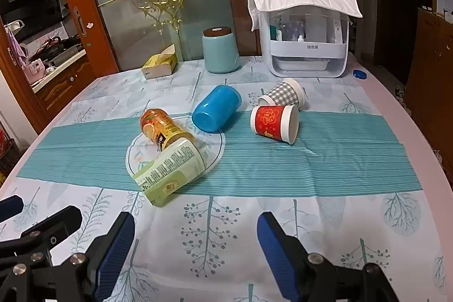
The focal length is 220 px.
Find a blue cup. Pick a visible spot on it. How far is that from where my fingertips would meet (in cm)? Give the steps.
Where the fingertips would meet: at (197, 217), depth ≈ 12.9 cm
Blue cup: at (216, 107), depth ≈ 40.7 cm
Forward = object depth − fingertip depth = 40.7 − 12.9 = 27.8 cm
Right of the fingertips ≈ 3.9 cm
Down from the fingertips ≈ -13.2 cm
Total distance = √(forward² + right² + down²) = √(27.8² + 3.9² + (-13.2)²) = 31.0 cm
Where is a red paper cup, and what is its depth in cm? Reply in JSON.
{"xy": [275, 123], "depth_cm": 34.5}
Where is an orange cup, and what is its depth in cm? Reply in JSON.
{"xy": [163, 128], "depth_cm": 37.5}
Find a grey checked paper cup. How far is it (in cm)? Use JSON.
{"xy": [284, 93], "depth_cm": 39.4}
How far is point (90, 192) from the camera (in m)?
0.377
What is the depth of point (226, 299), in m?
0.214
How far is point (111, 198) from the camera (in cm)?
36.1
